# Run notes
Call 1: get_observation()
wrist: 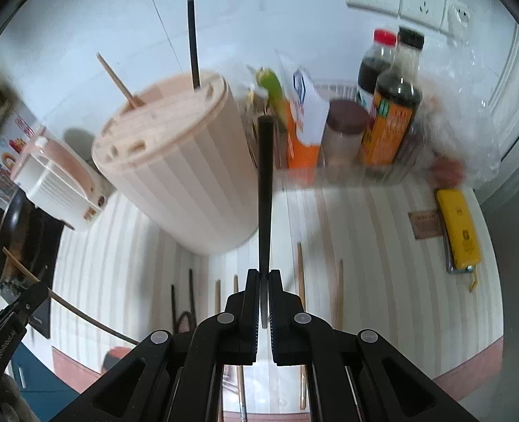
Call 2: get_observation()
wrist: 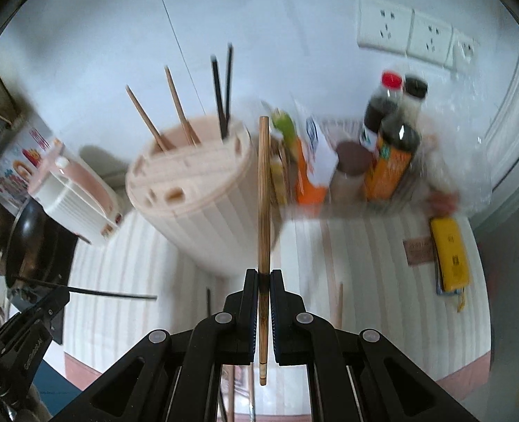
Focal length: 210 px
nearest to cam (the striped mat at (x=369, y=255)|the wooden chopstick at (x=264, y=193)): the wooden chopstick
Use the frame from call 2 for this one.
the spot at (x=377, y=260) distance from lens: 31.6 cm
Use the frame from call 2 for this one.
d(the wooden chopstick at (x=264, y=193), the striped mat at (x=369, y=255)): 28.2 cm
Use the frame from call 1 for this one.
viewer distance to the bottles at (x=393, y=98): 19.3 cm
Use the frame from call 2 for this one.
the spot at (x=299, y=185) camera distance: 33.5 cm
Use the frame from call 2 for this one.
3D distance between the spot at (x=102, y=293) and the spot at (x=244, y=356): 46.1 cm
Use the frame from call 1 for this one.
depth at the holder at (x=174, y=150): 13.7 cm
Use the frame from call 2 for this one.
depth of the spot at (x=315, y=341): 6.5 cm
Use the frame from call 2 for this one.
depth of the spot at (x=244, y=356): 6.4 cm
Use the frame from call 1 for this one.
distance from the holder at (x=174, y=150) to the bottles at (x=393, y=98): 24.1 cm
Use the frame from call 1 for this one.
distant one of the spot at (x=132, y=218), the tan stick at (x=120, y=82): the spot at (x=132, y=218)
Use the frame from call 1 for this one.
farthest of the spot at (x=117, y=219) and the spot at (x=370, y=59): the spot at (x=117, y=219)
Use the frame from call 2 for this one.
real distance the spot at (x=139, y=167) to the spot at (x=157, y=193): 5.4 cm
